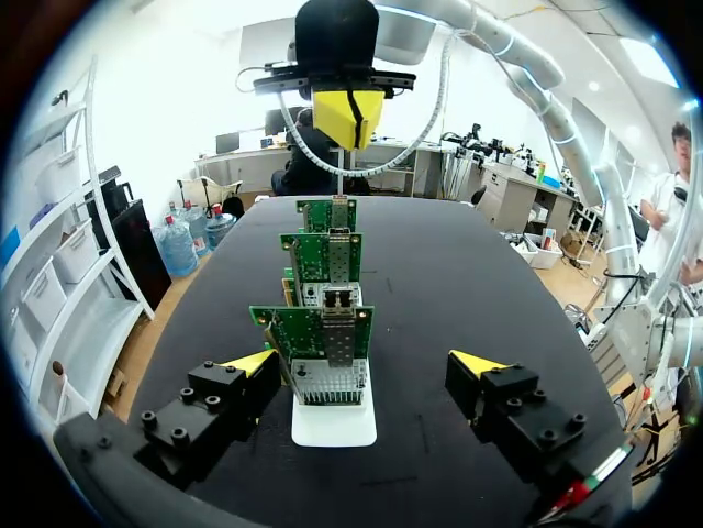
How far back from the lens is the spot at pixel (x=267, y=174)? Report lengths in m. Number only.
2.79

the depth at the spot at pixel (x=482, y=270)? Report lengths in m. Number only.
0.40

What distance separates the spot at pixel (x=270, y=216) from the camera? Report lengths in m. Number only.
0.55

